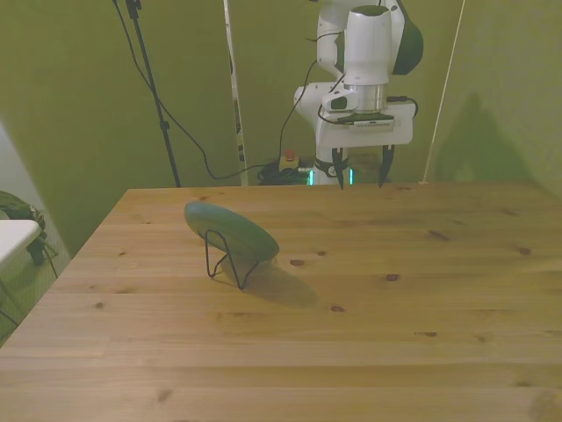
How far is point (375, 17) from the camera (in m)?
0.584
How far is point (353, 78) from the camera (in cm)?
63.9
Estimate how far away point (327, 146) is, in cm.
70.7
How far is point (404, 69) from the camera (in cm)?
70.1
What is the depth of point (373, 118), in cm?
66.9
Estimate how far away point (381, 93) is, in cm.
63.9
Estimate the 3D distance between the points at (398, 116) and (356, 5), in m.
0.318
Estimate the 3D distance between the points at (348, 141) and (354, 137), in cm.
1.5
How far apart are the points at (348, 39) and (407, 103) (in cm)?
17.4
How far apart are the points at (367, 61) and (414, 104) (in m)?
0.143
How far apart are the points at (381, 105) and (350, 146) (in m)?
0.099
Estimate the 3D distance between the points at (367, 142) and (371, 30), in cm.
20.7
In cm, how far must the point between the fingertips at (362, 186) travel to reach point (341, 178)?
5.7
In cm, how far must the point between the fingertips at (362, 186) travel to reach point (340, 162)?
8.4
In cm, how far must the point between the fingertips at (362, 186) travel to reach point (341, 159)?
8.8
